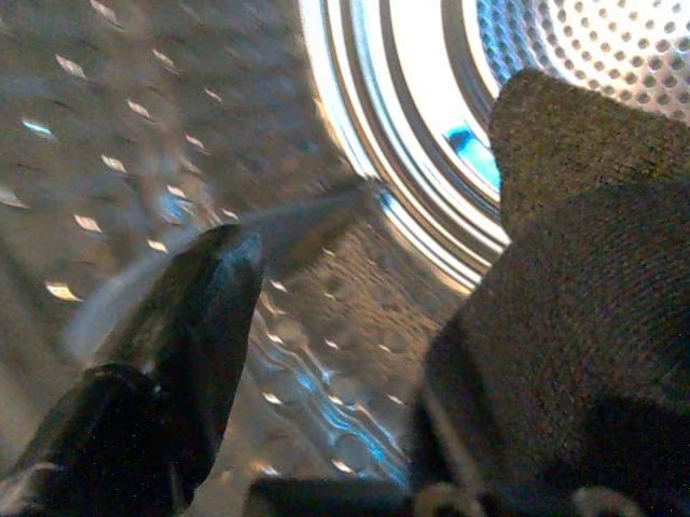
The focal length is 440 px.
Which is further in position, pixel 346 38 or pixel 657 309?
pixel 346 38

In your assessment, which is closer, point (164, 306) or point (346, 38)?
point (164, 306)

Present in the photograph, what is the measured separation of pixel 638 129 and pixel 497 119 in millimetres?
36

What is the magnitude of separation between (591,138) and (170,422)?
0.085 meters

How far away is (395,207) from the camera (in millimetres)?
454

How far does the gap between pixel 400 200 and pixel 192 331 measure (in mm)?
402

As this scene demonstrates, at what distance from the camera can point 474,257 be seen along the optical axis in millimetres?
437

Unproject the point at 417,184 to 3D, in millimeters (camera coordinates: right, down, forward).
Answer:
(74, -71, 446)

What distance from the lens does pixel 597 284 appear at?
6.8 centimetres

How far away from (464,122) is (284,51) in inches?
7.31

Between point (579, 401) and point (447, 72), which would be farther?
point (447, 72)

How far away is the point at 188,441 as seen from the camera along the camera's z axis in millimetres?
65

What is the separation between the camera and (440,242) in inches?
17.48

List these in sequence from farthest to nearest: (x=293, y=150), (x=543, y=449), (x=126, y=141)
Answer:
(x=293, y=150), (x=126, y=141), (x=543, y=449)

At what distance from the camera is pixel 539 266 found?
0.076 meters

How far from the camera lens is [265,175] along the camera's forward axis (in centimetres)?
38.3

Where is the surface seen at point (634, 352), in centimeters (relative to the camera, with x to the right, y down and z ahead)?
(4.2, 1.4, 6.3)

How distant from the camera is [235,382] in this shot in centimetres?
8.0

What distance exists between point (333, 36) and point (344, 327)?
0.280 m

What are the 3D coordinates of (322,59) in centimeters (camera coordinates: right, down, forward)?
(-2.2, -19.2, 43.0)

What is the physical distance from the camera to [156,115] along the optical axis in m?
0.307

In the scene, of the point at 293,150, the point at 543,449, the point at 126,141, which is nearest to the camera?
the point at 543,449

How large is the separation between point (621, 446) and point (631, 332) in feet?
0.053
